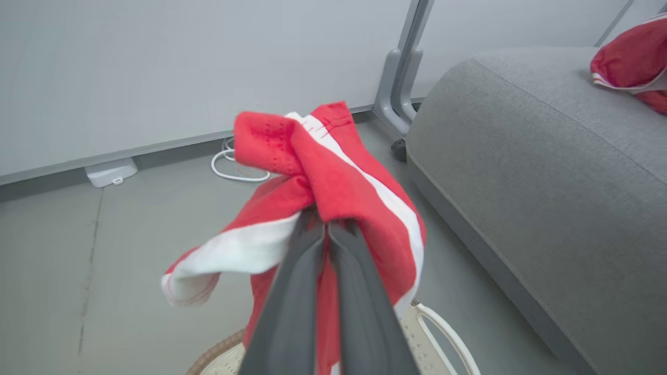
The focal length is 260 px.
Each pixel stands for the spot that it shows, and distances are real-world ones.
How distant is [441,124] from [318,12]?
330mm

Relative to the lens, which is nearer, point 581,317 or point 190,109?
point 581,317

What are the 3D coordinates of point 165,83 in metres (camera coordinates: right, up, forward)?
(-0.317, 0.184, 0.471)

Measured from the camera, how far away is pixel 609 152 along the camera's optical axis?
279 mm

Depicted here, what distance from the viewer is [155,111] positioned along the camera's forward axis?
19.63 inches

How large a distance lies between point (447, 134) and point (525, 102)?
0.414 feet

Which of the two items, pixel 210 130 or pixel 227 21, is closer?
pixel 227 21

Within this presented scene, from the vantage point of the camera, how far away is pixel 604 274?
282 mm

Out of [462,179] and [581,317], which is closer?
[581,317]

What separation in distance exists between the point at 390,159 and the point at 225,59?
475 millimetres

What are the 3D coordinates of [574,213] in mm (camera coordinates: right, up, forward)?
(296, -42, 303)

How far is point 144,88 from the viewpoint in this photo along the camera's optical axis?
46.1cm

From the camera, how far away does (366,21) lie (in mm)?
567

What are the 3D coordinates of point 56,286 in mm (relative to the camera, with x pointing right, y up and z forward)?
(-472, -181, 404)

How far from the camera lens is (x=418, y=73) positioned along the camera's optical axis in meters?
0.758

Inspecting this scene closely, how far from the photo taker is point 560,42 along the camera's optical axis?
0.970 meters

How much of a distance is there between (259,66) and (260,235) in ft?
1.736

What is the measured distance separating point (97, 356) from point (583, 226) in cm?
68.5

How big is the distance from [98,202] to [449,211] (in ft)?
2.390

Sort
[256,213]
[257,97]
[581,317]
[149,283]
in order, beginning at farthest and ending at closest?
[257,97]
[149,283]
[581,317]
[256,213]

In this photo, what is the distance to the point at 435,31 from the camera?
0.673 m

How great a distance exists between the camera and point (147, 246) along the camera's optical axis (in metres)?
0.473

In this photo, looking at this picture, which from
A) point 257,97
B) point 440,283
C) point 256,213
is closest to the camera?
point 256,213
